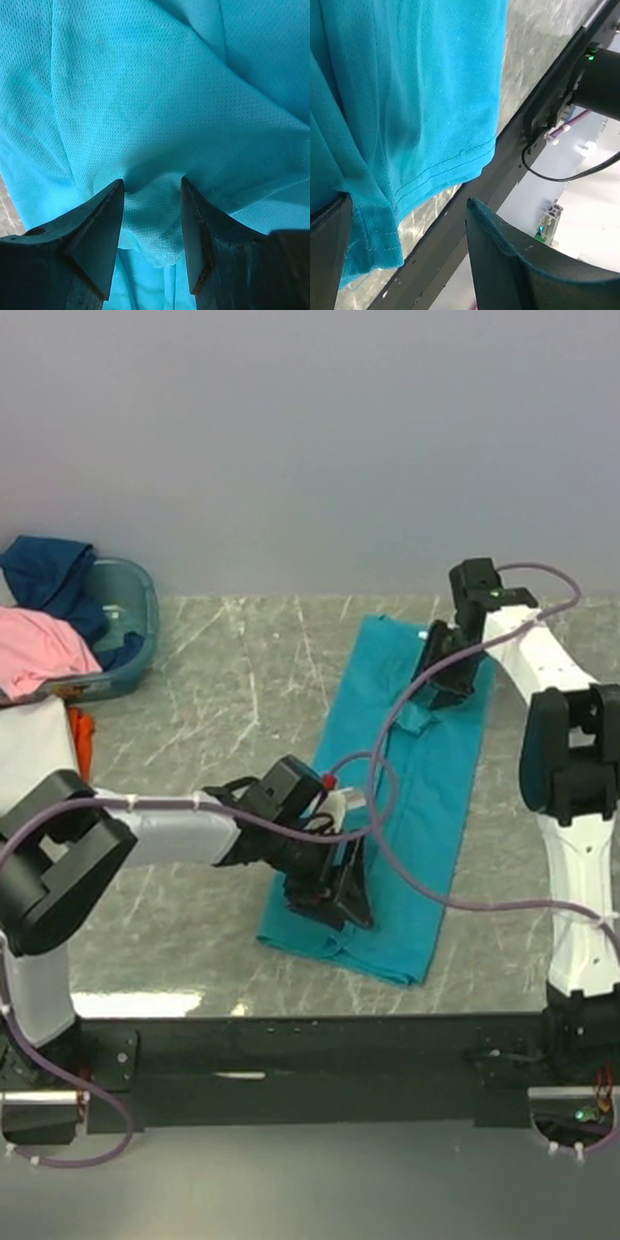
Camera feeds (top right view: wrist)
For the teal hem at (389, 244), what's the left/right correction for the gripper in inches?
left: 0.4 inches
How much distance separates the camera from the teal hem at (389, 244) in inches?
6.6 inches
